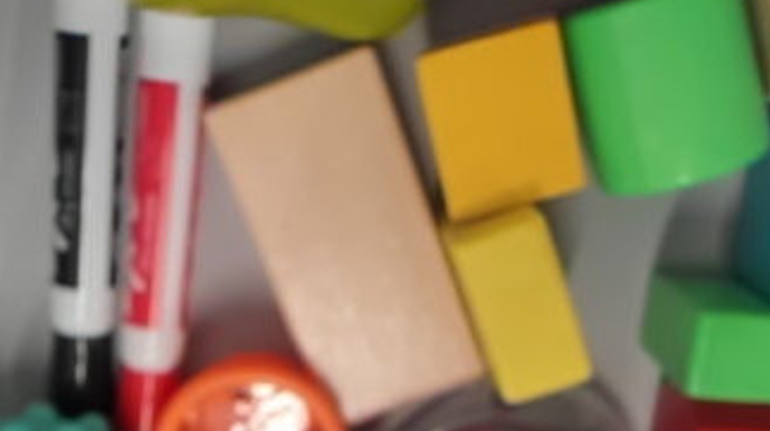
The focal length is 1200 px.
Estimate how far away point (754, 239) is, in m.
0.318
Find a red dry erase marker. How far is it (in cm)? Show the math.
Position in the image: (175, 39)
Edges: (130, 228), (194, 232)
Size in pixels = √((194 − 130)² + (232 − 228)²) = 64 px
Actual size ≈ 1.7 cm
Depth = focal length × actual size / size in pixels = 1200 × 1.7 / 64 = 31.9 cm
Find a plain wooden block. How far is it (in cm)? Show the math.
Position in the image: (313, 151)
Edges: (288, 80), (408, 401)
Size in pixels = √((408 − 288)² + (401 − 80)²) = 343 px
Actual size ≈ 8.9 cm
Depth = focal length × actual size / size in pixels = 1200 × 8.9 / 343 = 31.1 cm
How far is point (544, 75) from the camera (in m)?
0.286
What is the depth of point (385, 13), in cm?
28.4
